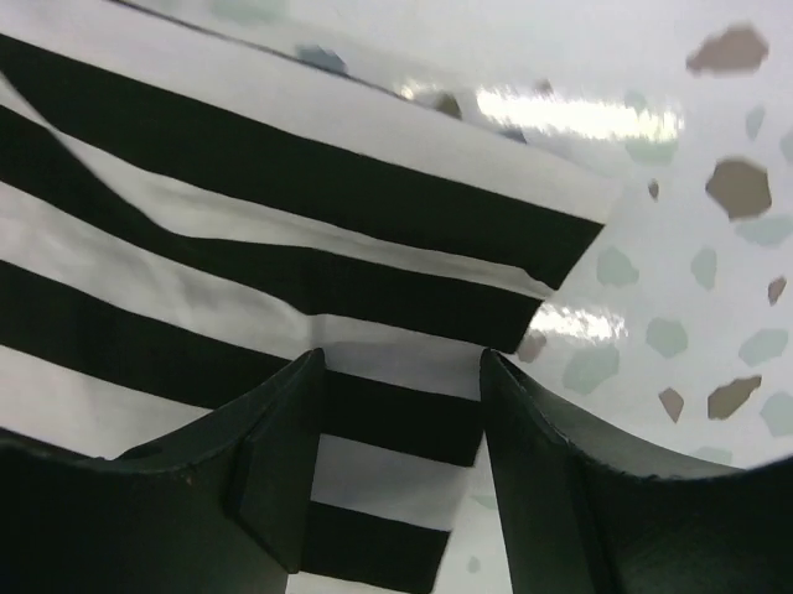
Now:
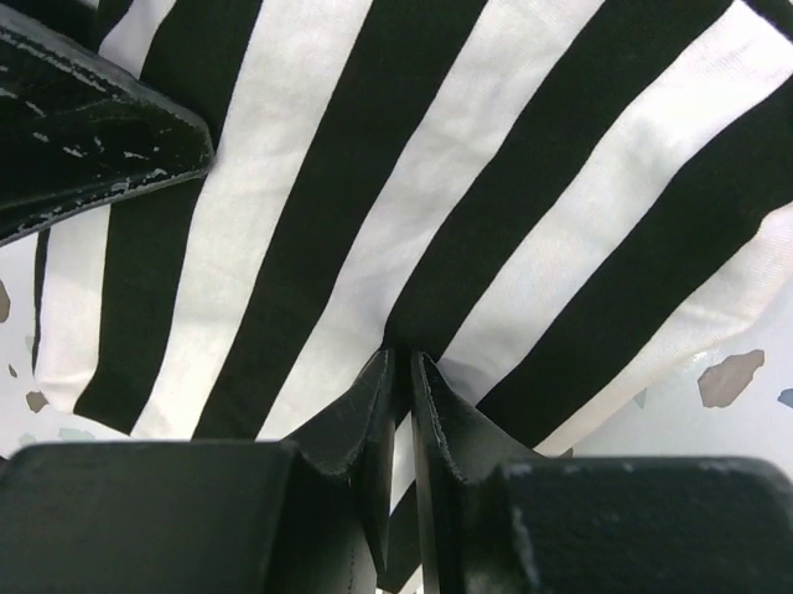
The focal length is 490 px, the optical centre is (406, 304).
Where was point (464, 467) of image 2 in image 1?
on the gripper
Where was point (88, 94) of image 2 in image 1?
moved
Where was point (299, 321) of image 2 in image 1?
out of view
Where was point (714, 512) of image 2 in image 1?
on the gripper
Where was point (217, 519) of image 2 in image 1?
on the gripper
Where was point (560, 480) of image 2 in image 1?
on the gripper
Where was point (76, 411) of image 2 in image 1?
out of view
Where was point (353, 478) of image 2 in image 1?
on the gripper
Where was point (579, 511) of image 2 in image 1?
on the gripper
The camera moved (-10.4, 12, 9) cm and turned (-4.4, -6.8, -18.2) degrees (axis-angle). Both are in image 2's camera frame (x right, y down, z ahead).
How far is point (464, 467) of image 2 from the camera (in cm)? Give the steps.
Match in image 1: it moves with the camera, so can't triangulate
Depth by eye: about 6.8 cm
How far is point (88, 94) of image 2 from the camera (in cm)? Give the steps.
Match in image 1: it moved, so can't triangulate
Depth by eye: about 9.9 cm
